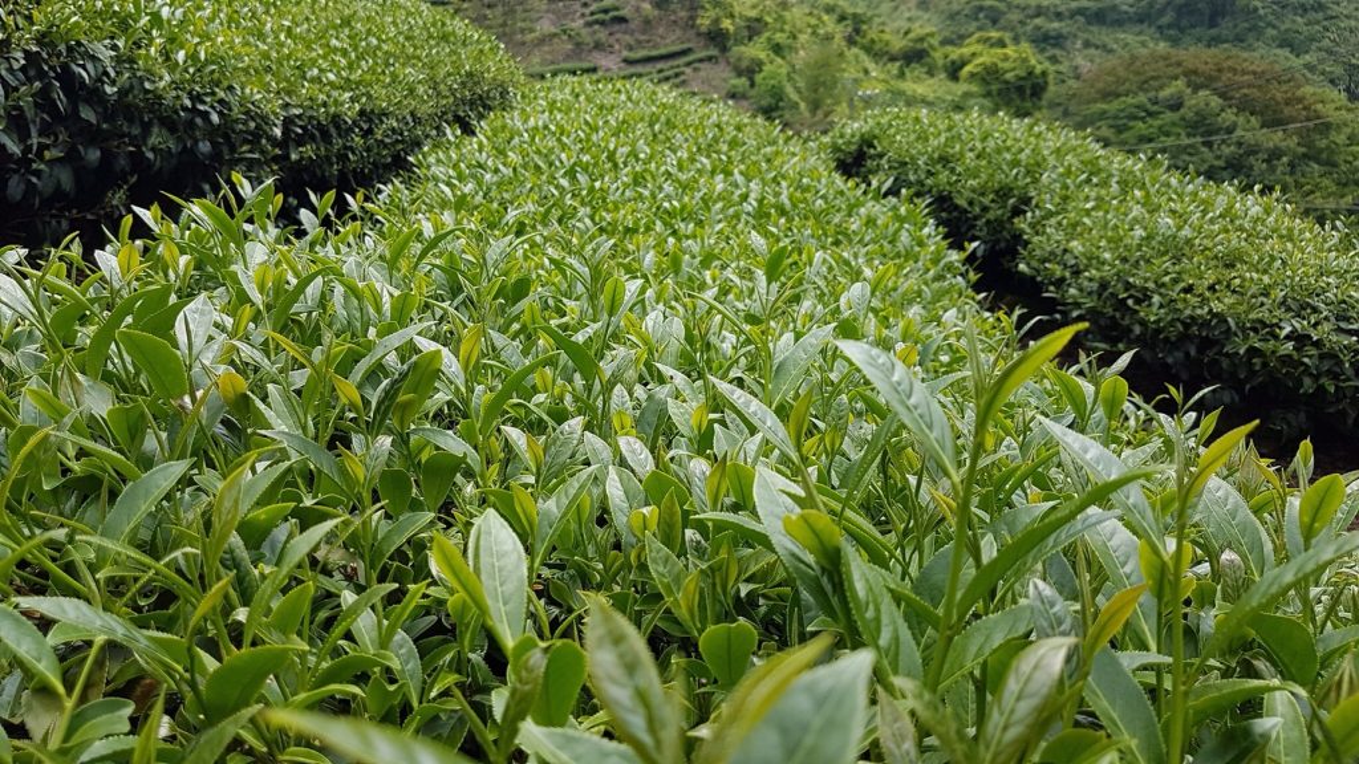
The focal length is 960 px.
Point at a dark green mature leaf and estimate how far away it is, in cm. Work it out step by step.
Location: (100, 625)
Endpoints: (19, 597), (179, 663)
Span in pixels = √((179 − 19)² + (663 − 597)²) = 173 px
Physical span ≈ 7.5 cm
Distance = focal length × physical span ÷ span in pixels = 960 × 7.5 ÷ 173 = 41.6 cm
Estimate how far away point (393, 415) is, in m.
0.47
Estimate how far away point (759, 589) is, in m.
0.46
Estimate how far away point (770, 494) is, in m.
0.44
